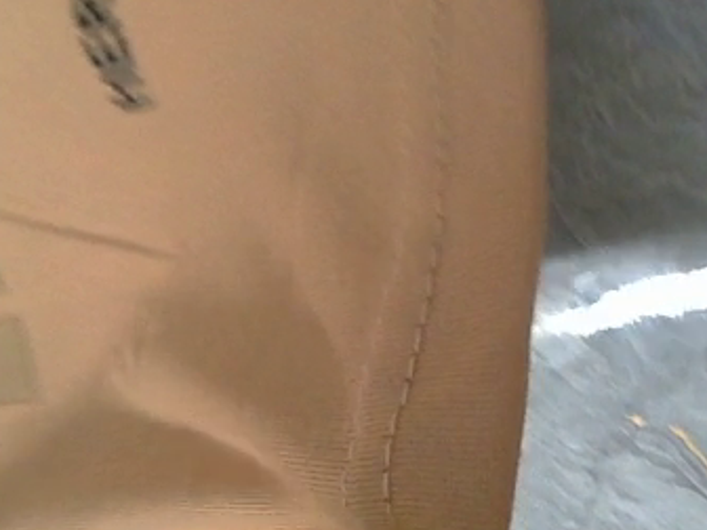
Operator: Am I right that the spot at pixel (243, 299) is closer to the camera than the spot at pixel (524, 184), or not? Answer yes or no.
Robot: no
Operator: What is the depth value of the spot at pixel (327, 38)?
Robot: around 12.2 cm
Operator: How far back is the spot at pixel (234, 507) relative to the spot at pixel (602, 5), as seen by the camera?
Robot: around 5.0 cm
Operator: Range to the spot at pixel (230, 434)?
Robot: around 15.3 cm
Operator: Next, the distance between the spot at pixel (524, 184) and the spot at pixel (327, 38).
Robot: around 3.6 cm
